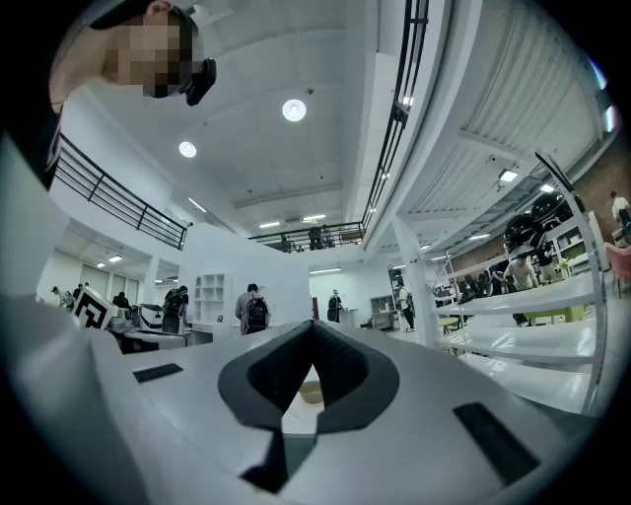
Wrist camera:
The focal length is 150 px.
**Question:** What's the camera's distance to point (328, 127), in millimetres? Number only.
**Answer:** 4027

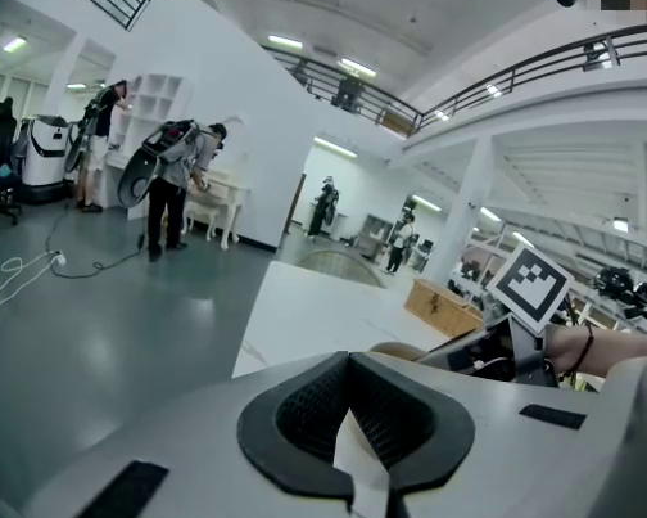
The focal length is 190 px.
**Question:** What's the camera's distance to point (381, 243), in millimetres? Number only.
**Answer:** 5299

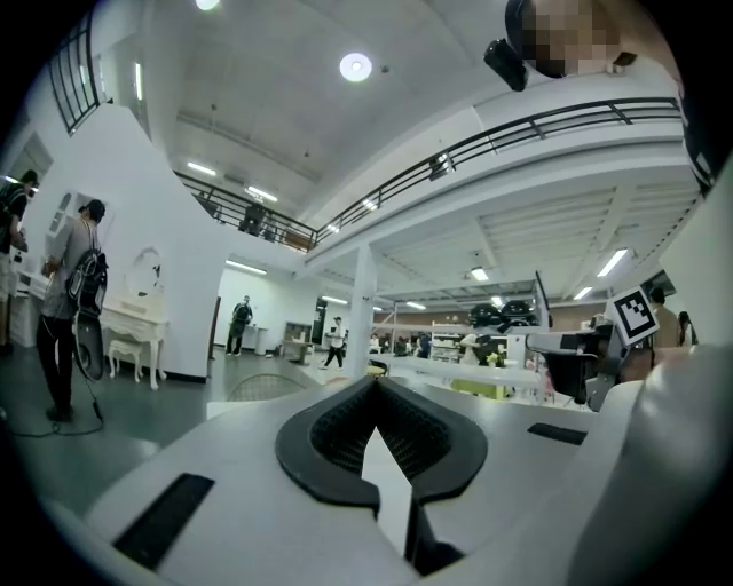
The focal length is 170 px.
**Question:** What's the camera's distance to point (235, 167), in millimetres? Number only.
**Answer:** 4509

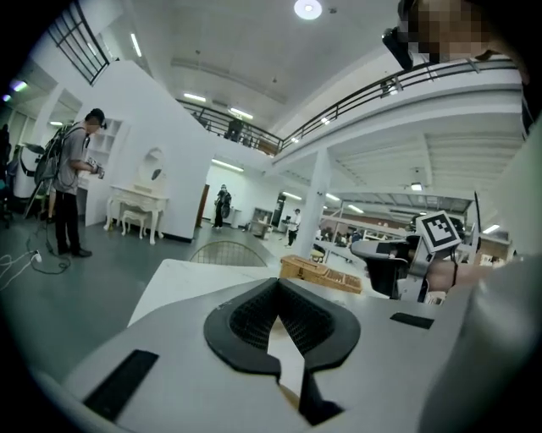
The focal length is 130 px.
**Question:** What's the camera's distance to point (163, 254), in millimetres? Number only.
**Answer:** 1453

